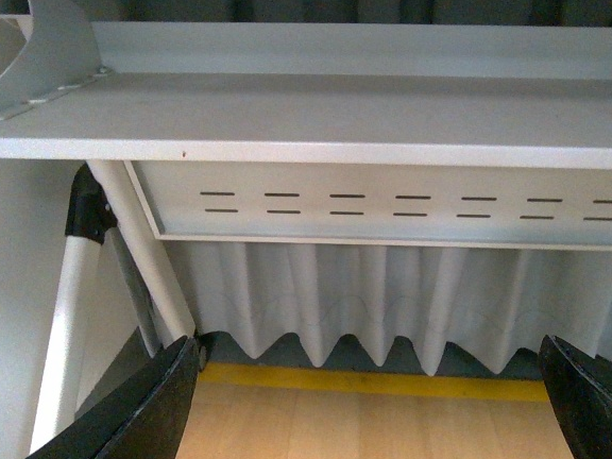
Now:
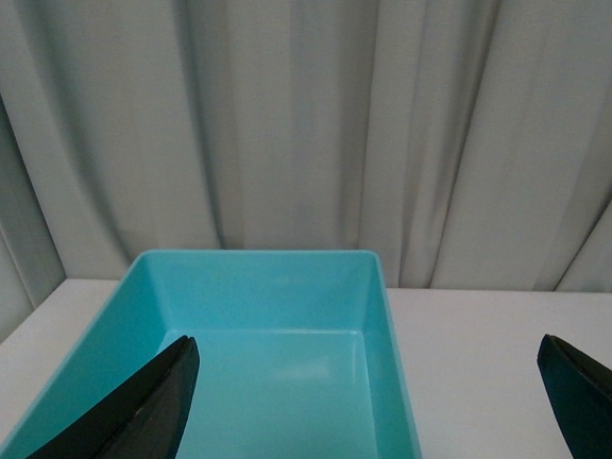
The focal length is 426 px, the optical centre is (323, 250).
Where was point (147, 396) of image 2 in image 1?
on the gripper
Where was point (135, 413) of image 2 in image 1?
on the gripper
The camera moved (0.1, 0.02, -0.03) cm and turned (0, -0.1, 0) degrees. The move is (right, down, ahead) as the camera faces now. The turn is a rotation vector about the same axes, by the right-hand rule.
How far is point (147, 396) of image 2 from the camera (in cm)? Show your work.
In image 1: it moves with the camera, so can't triangulate
Depth by eye: about 7.6 cm
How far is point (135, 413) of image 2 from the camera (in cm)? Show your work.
In image 1: it moves with the camera, so can't triangulate
Depth by eye: about 7.2 cm
